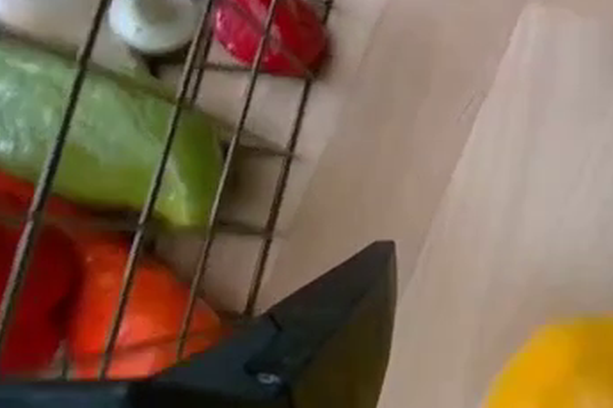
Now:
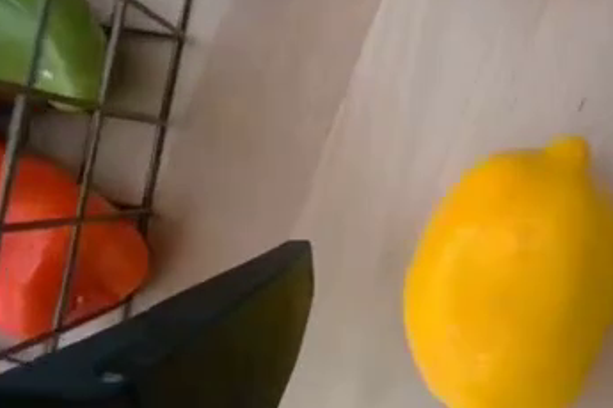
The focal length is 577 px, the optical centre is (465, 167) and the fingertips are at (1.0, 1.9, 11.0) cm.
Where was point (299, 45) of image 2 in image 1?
[395, 164]
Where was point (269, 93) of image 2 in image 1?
[365, 209]
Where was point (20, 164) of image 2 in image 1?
[142, 276]
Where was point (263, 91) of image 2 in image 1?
[360, 207]
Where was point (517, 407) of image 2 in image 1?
out of view
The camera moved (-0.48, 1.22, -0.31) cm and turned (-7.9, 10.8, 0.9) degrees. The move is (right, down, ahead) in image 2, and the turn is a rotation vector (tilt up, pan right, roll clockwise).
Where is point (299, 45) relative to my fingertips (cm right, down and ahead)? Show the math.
In image 1: (395, 164)
Lens distortion: small
With the camera's turn undone = (395, 164) rotated by (7.9, -10.8, -0.9) degrees = (278, 84)
Shift in y = 84 - 45 = 39 px
Pixels from centre = 84 - 167 = -83 px
Depth = (focal length × move down - pixels from centre × move ahead) / shift = (577 × 1.22 - (-83) × (-0.31)) / 39 = (703.94 - 25.73) / 39 = 678.21 / 39 = 17.4 cm
Right of the camera = (x - centre x) × depth / focal length = (299 - 465) × 17.4 / 577 = -5.0 cm
Down from the camera = (y - centre y) × depth / focal length = (45 - 167) × 17.4 / 577 = -3.7 cm
From the fingertips = (right, down, depth) - fingertips = (-5.0, -3.7, 17.4) - (1.0, 1.9, 11.0) = (-6.0, -5.6, 6.4) cm
If I closed now, would that point be between the fingertips? no
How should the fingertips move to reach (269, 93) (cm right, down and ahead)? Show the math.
In image 1: (365, 209)
Lens distortion: small
With the camera's turn undone = (365, 209) rotated by (7.9, -10.8, -0.9) degrees = (248, 132)
Shift in y = 132 - 93 = 39 px
Pixels from centre = 132 - 167 = -35 px
Depth = (focal length × move down - pixels from centre × move ahead) / shift = (577 × 1.22 - (-35) × (-0.31)) / 39 = (703.94 - 10.85) / 39 = 693.09 / 39 = 17.8 cm
Right of the camera = (x - centre x) × depth / focal length = (269 - 465) × 17.8 / 577 = -6.0 cm
Down from the camera = (y - centre y) × depth / focal length = (93 - 167) × 17.8 / 577 = -2.3 cm
From the fingertips = (right, down, depth) - fingertips = (-6.0, -2.3, 17.8) - (1.0, 1.9, 11.0) = (-7.0, -4.2, 6.8) cm
If I closed now, would that point be between the fingertips? no
